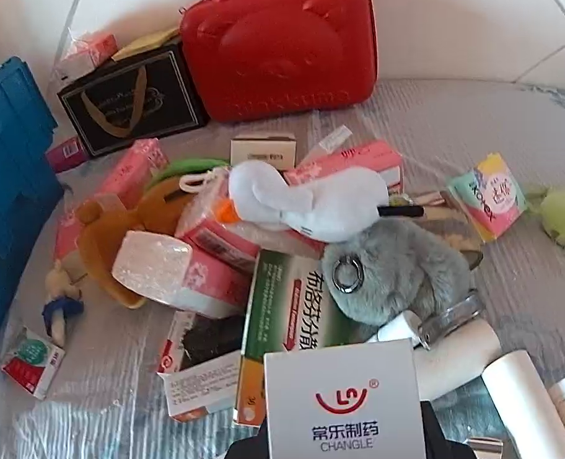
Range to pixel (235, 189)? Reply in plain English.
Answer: Pixel (235, 189) sits 29.3 centimetres from the camera.
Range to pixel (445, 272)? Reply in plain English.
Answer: Pixel (445, 272) sits 27.3 centimetres from the camera.
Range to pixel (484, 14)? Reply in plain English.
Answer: Pixel (484, 14) sits 58.2 centimetres from the camera.
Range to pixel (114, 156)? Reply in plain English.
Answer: Pixel (114, 156) sits 73.5 centimetres from the camera.
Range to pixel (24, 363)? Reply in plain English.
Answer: Pixel (24, 363) sits 39.9 centimetres from the camera.
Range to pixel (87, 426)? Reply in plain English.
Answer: Pixel (87, 426) sits 33.9 centimetres from the camera.
